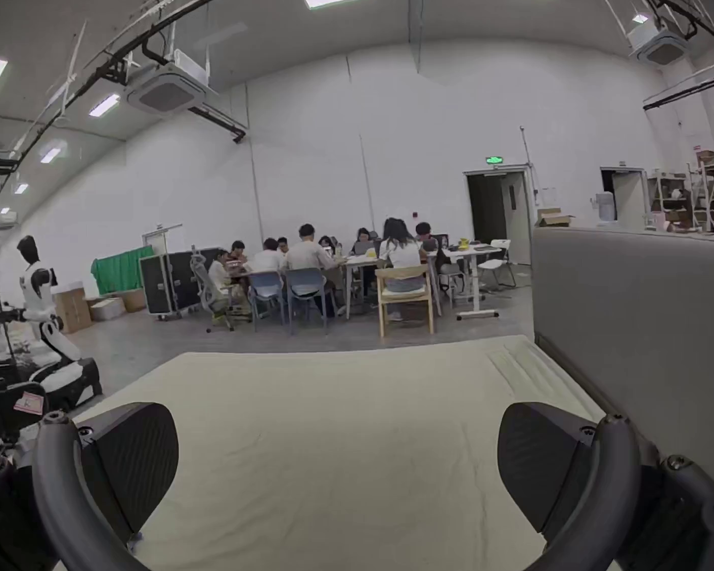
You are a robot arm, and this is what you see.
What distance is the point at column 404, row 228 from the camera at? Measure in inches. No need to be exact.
approximately 125 in
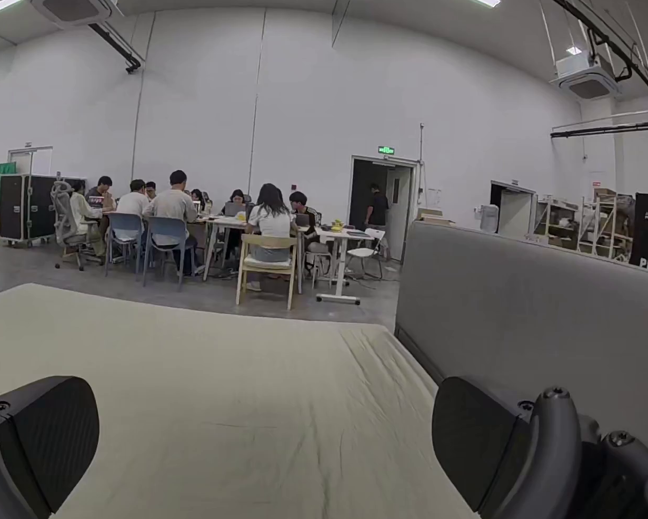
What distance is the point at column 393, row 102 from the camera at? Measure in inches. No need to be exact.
approximately 236 in
